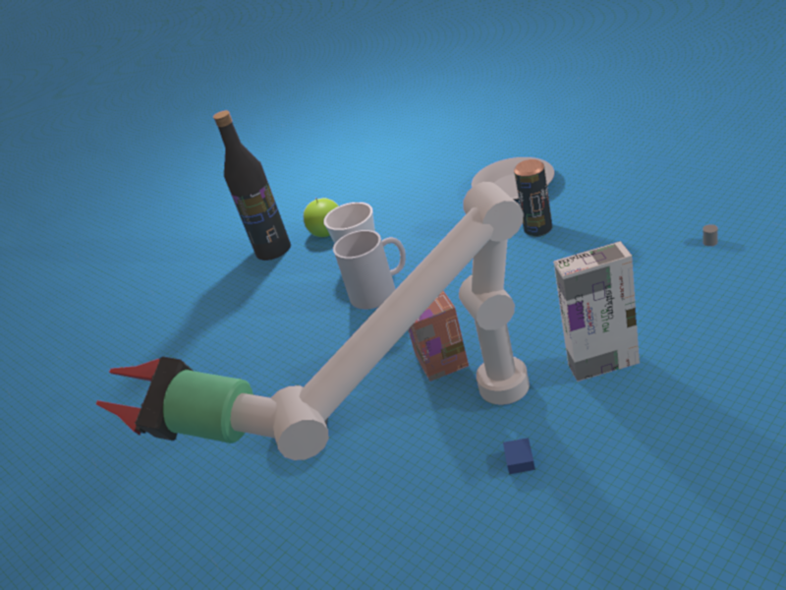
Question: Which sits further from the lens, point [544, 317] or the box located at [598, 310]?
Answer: Point [544, 317].

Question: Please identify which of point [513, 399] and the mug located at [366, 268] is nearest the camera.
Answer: Point [513, 399].

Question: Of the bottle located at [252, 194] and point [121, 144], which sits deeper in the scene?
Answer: Point [121, 144].

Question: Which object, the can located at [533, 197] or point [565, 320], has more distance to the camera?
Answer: The can located at [533, 197].

